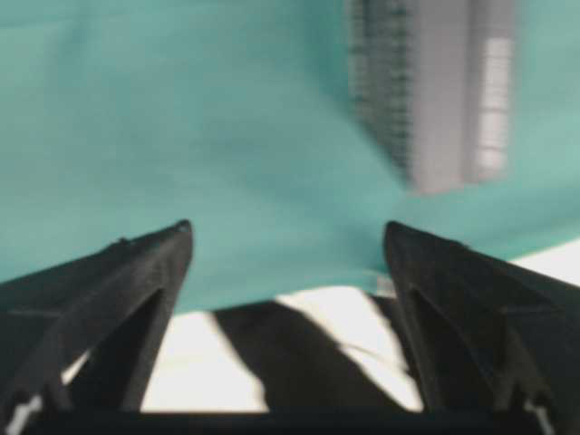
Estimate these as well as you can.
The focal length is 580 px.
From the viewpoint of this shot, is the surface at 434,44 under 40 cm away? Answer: Yes.
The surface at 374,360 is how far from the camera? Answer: 50.6 cm.
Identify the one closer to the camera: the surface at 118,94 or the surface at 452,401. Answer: The surface at 452,401.
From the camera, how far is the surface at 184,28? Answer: 31.9 cm.
